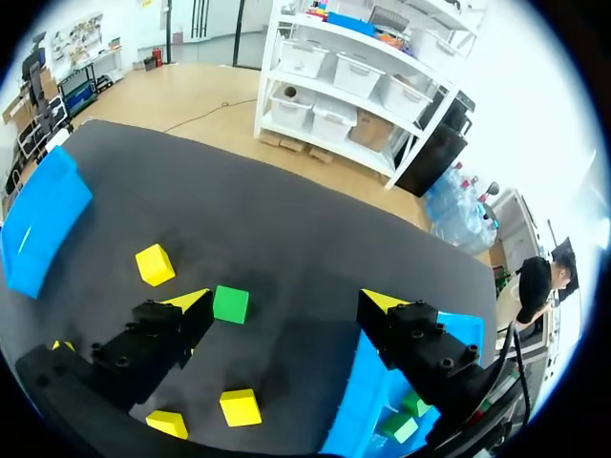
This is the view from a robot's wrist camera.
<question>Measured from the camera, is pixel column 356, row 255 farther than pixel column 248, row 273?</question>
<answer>yes</answer>
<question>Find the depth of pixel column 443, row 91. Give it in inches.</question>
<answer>35.8</answer>
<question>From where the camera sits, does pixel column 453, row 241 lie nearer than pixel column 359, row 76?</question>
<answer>no</answer>
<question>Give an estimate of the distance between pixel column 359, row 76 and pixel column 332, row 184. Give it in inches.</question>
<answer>29.8</answer>
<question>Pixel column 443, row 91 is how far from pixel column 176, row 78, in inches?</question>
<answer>127.5</answer>
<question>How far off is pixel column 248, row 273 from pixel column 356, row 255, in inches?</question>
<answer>5.3</answer>
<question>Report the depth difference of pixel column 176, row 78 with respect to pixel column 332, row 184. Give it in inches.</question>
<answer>25.5</answer>
